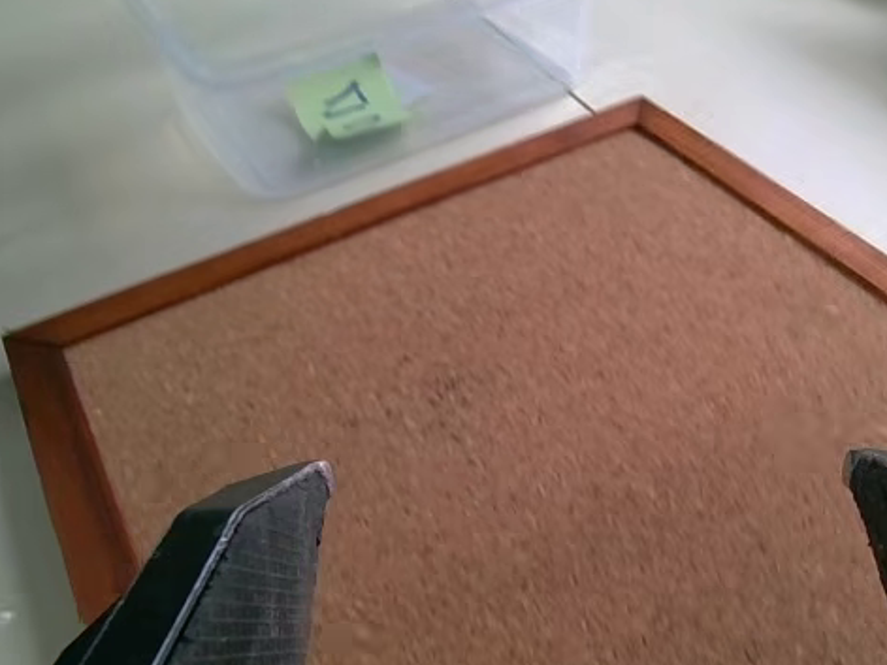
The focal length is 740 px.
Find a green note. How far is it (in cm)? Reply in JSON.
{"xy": [347, 102], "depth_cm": 33.2}
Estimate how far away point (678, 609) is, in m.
0.191
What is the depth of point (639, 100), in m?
0.335
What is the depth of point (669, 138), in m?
0.317
